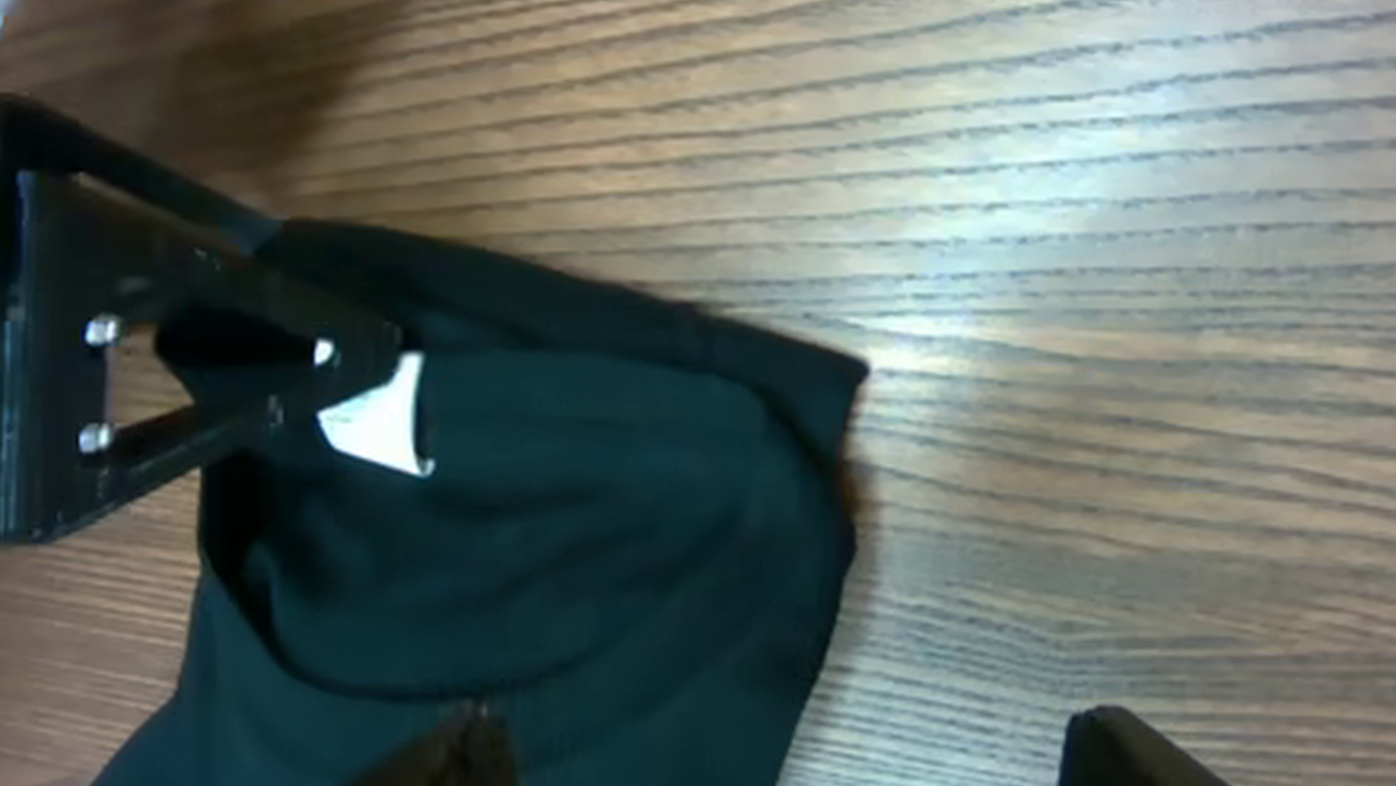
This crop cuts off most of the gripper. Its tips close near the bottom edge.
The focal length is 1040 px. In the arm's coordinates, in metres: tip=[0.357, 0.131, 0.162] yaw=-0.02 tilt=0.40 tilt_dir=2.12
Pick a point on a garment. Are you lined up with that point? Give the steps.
Garment: pixel (634, 758)
Spot straight below the gripper: (938, 459)
Error right in the picture ≈ -0.081 m
Error up in the picture ≈ -0.087 m
Picture right, in the arm's axes = (cos(yaw), sin(yaw)) = (cos(-0.02), sin(-0.02)) = (1.000, -0.020)
Picture up, in the arm's axes = (-sin(yaw), cos(yaw)) = (0.020, 1.000)
Move = error right × picture right + error up × picture up = -0.081 × (1.000, -0.020) + (-0.087) × (0.020, 1.000) = (-0.083, -0.085) m
Goal = tip + move = (0.357, 0.131) + (-0.083, -0.085) = (0.274, 0.046) m
Distance to move = √((-0.083)² + (-0.085)²) = 0.119 m
Lined up (within 0.02 m)? 0.119 ≥ 0.02, so no
